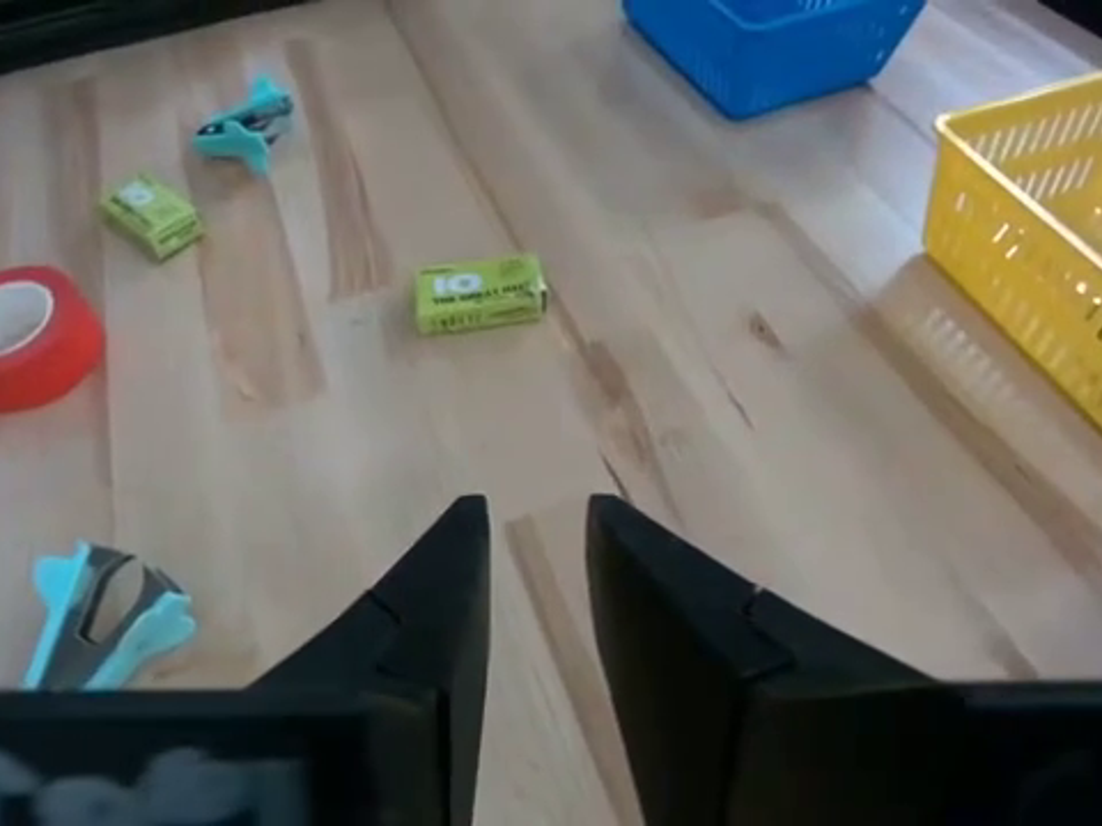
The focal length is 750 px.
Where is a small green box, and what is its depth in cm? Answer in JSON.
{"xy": [474, 294], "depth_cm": 30.5}
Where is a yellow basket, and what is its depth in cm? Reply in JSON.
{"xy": [1075, 196], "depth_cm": 32.2}
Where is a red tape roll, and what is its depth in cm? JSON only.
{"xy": [14, 333], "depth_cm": 31.1}
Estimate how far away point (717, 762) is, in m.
0.066
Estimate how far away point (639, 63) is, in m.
0.421
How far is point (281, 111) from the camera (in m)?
0.393
